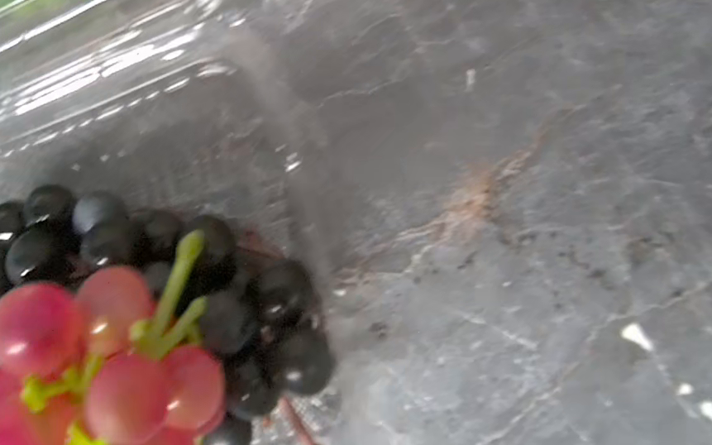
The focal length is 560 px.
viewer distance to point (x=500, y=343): 0.19 m
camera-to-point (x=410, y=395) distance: 0.19 m
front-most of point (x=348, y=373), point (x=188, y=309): Point (x=188, y=309)
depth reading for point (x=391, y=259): 0.20 m
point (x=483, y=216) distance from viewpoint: 0.19 m
